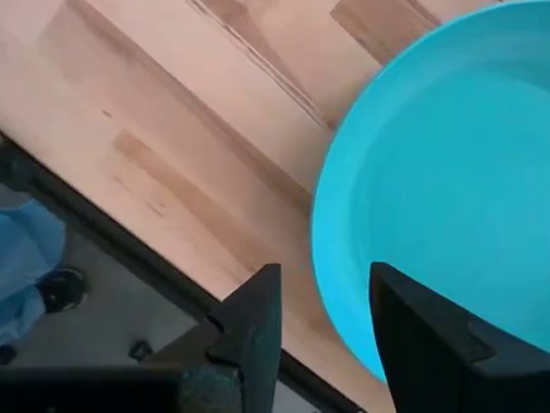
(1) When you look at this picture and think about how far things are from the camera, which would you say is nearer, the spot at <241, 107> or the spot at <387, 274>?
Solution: the spot at <387, 274>
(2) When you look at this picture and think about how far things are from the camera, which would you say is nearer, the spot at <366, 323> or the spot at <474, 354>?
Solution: the spot at <474, 354>
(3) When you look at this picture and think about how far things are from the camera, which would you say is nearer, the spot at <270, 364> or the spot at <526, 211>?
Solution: the spot at <270, 364>
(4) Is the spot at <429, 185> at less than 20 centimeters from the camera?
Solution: no
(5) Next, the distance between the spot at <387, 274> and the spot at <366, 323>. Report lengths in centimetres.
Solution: about 17.6 centimeters
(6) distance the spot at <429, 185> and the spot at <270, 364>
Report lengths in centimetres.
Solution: about 21.2 centimeters
